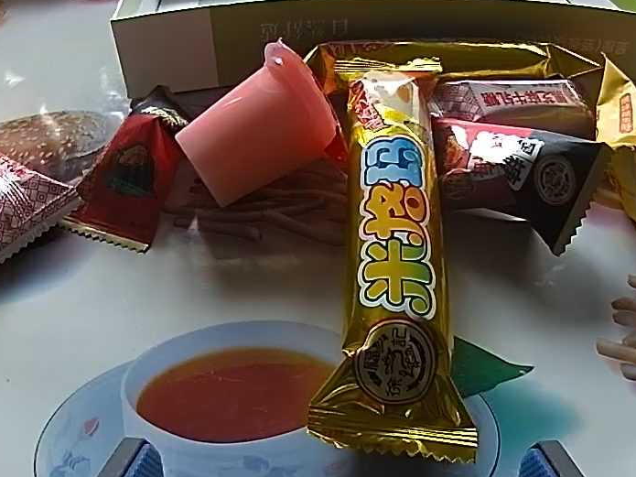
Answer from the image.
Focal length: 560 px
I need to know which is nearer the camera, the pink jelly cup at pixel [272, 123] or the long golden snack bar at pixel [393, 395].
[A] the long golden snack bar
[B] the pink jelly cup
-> A
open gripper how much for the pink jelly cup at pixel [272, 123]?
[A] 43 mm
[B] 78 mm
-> A
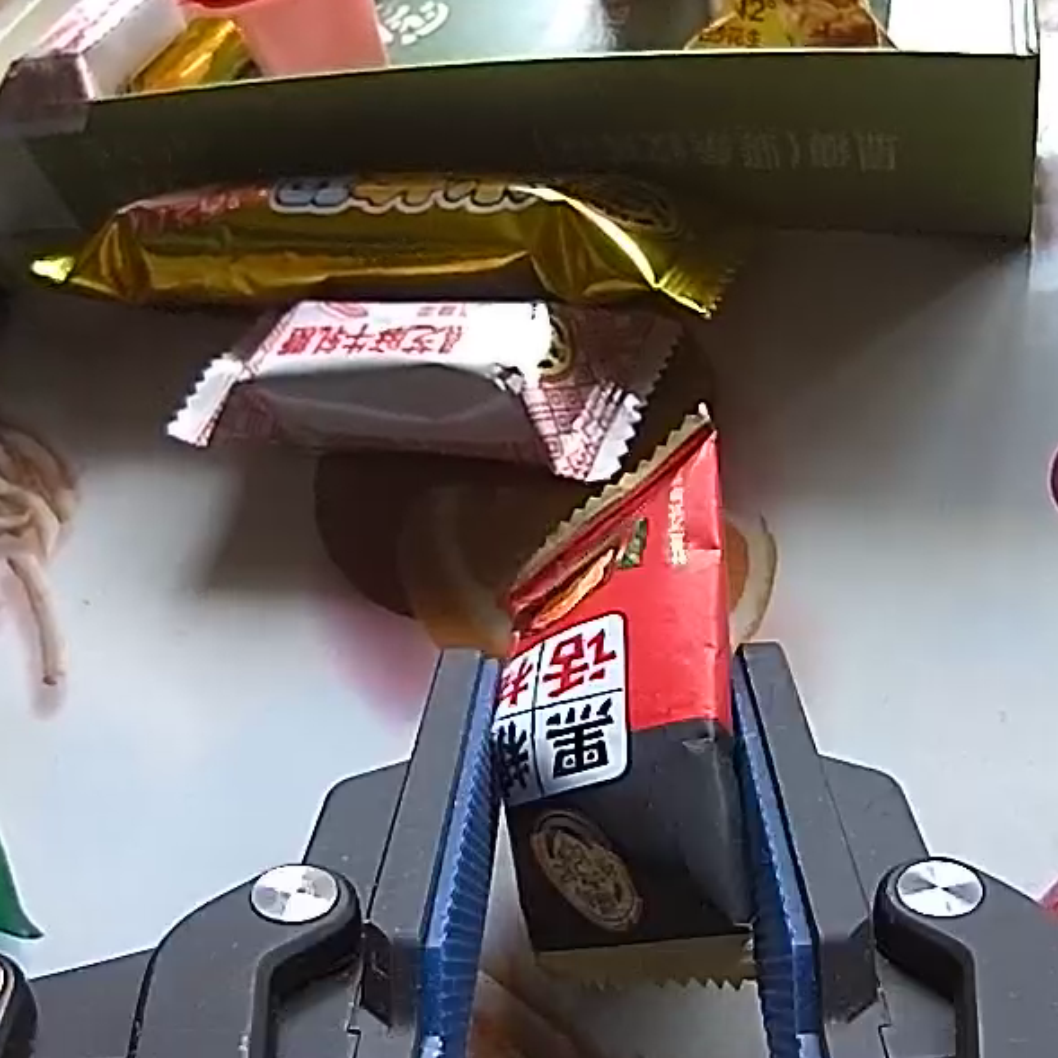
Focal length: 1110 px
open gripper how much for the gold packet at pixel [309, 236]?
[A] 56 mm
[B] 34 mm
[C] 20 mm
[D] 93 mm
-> C
